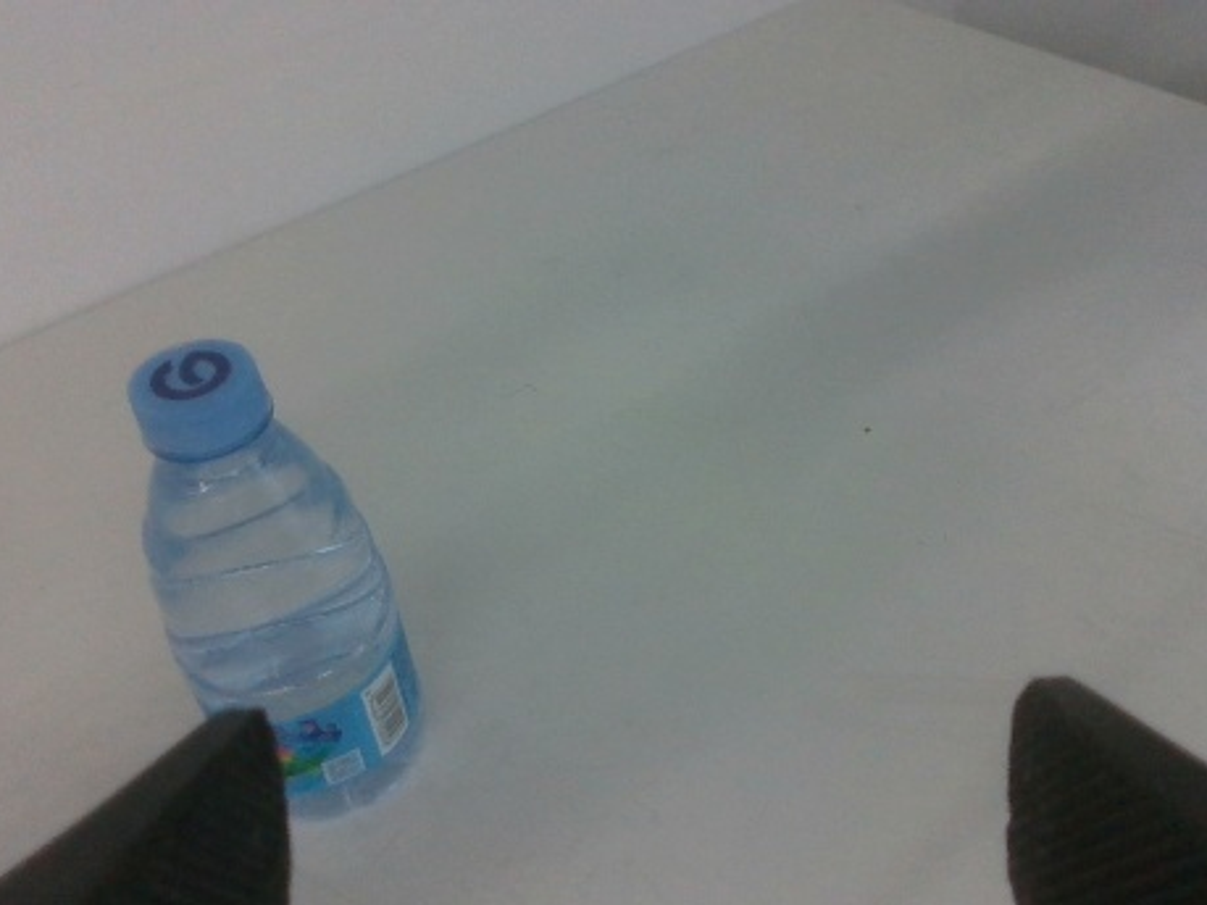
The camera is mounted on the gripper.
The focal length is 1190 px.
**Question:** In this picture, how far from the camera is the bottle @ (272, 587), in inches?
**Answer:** 12.4 in

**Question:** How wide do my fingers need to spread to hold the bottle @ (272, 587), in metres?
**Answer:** 0.057 m

